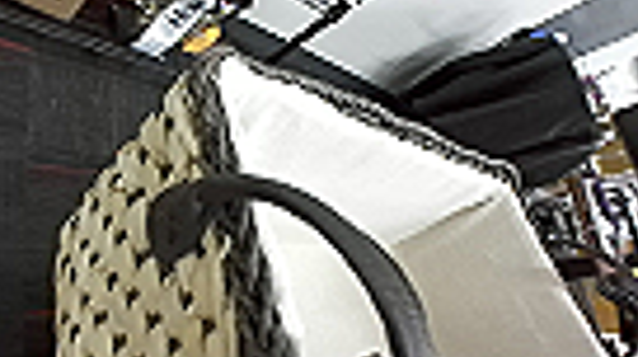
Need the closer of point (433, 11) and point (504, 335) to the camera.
Point (504, 335).
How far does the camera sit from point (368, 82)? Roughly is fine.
2.1 metres.
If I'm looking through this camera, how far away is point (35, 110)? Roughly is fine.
1.0 metres.
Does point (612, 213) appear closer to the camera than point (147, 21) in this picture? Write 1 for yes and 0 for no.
0
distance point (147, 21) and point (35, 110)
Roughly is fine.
0.3 metres.
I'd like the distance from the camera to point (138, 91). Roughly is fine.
1.2 metres.
